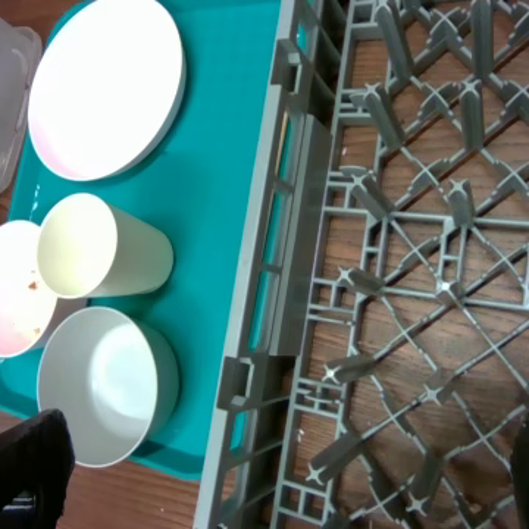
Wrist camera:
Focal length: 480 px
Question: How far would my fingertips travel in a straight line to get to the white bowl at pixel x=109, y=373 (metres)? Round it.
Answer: Around 0.36 metres to the white bowl at pixel x=109, y=373.

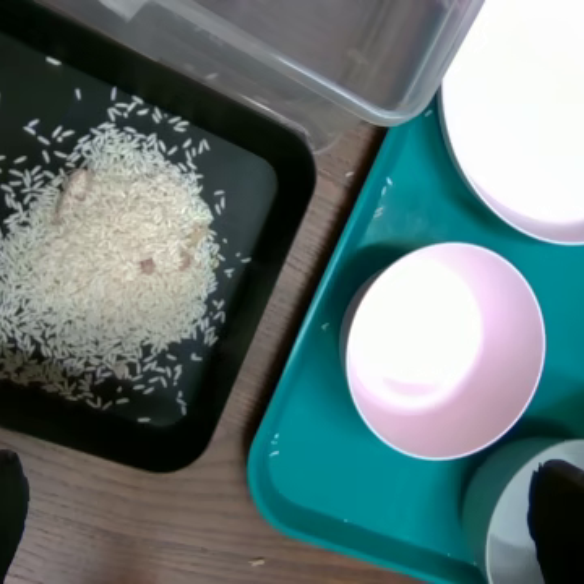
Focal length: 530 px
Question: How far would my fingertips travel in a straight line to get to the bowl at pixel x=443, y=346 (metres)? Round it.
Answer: Around 0.25 metres to the bowl at pixel x=443, y=346.

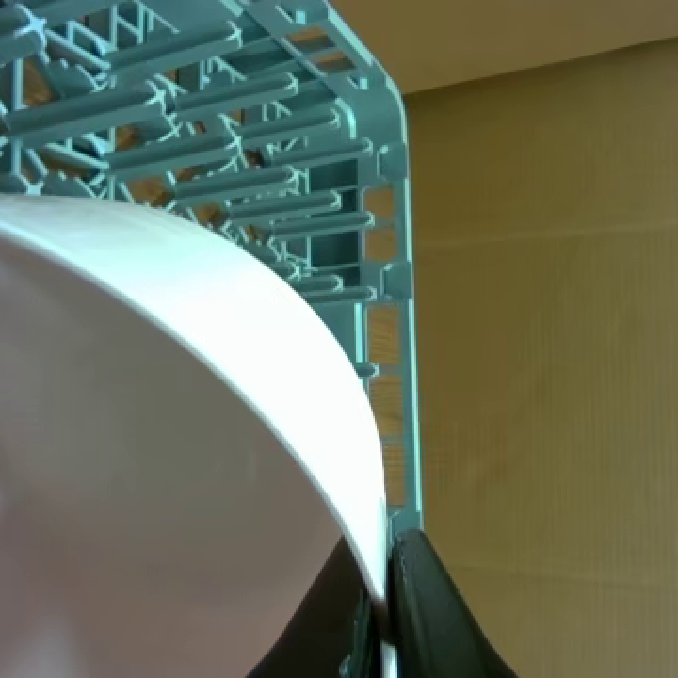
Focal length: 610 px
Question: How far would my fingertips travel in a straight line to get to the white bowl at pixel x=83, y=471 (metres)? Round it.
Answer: Around 0.08 metres to the white bowl at pixel x=83, y=471.

